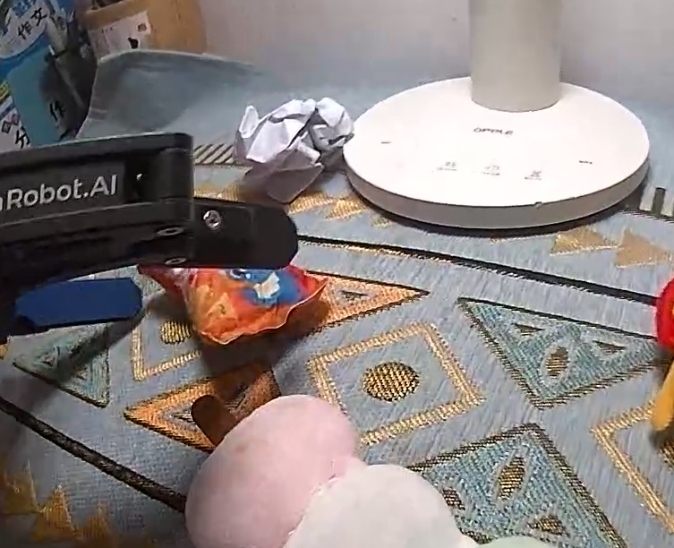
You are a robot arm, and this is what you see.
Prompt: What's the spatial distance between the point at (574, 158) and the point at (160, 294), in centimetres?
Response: approx. 19.9 centimetres

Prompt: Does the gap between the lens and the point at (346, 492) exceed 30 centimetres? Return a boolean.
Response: false

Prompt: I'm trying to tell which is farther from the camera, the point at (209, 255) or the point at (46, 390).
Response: the point at (46, 390)

